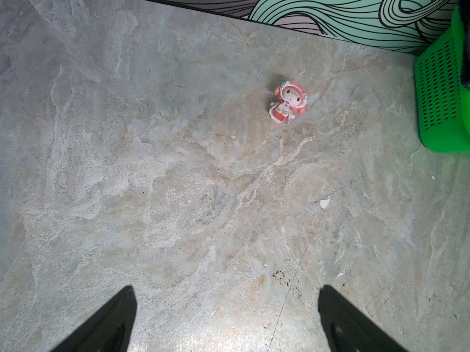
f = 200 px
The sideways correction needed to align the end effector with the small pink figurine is 10.8 cm to the right.
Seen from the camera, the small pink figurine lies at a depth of 31.9 cm.
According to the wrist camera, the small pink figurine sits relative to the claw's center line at 6.5 cm up.
